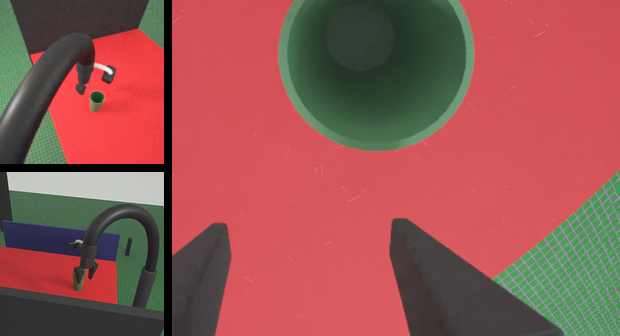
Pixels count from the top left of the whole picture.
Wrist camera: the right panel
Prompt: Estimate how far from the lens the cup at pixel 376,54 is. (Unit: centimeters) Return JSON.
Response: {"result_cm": 22.6}

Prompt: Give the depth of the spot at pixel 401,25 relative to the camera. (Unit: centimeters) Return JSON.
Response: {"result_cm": 20.1}

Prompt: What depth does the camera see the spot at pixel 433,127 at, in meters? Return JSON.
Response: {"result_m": 0.139}

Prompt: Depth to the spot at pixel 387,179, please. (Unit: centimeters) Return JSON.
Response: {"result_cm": 26.1}

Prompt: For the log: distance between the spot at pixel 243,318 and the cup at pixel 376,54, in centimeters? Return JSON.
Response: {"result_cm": 22.9}

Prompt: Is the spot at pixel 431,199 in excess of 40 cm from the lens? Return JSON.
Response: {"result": false}

